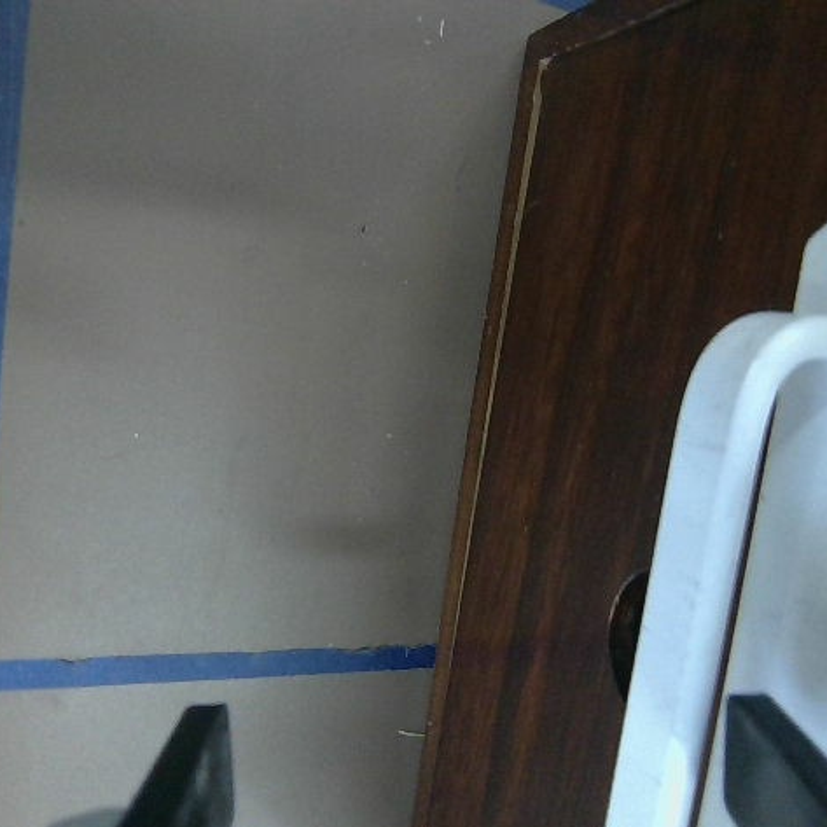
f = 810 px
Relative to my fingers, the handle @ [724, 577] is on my right.
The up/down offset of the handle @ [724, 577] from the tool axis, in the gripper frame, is 3.6 cm up.
